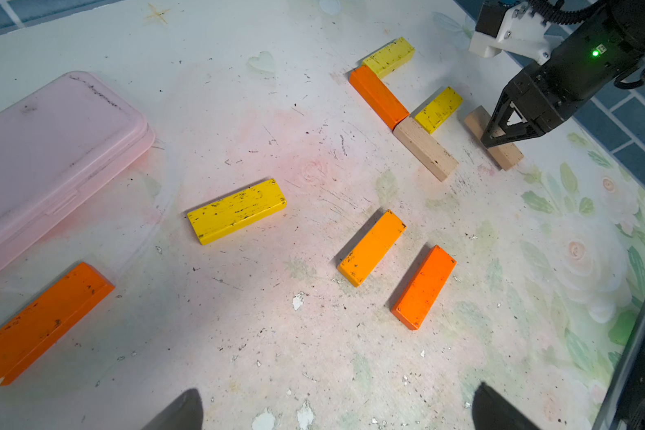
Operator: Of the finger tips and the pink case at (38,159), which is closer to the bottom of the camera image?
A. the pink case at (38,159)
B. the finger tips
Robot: B. the finger tips
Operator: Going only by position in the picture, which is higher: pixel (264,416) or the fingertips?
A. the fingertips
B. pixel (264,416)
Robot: A. the fingertips
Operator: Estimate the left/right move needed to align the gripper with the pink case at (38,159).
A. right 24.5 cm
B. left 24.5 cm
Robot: B. left 24.5 cm
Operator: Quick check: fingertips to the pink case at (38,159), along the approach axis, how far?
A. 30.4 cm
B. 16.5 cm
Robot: B. 16.5 cm
